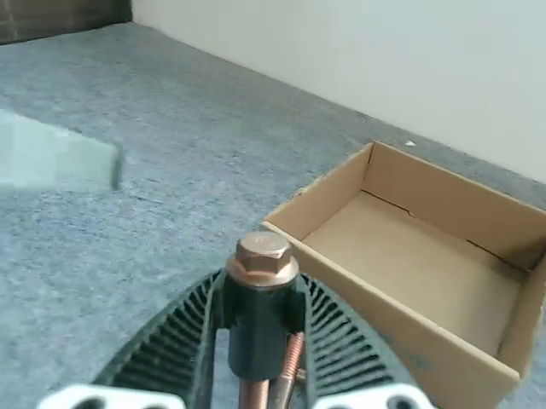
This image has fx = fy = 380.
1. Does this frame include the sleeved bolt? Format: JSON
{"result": true}
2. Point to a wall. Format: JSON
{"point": [384, 69]}
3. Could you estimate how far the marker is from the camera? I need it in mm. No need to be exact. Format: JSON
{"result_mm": null}
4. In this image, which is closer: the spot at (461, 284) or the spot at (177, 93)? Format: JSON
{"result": "spot at (461, 284)"}
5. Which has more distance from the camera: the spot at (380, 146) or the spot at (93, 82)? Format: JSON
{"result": "spot at (93, 82)"}
